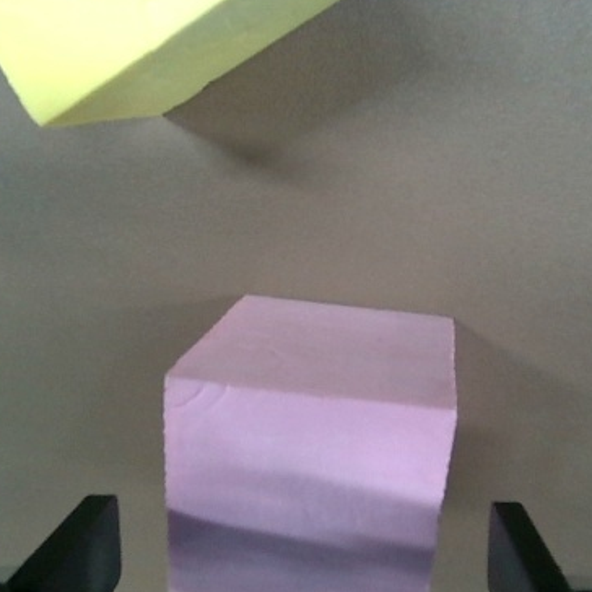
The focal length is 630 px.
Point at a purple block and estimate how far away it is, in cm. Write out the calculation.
Pixel: (309, 417)
Opposite edges: (166, 439), (444, 479)
Apparent size = sqrt((444 - 166)**2 + (479 - 439)**2) = 281 px
Actual size ~ 5.8 cm
Depth = focal length * actual size / apparent size = 630 * 5.8 / 281 = 13.0 cm
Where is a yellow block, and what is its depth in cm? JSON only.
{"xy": [109, 4], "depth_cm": 11.1}
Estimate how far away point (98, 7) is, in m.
0.112
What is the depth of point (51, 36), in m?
0.114
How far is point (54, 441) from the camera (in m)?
0.214
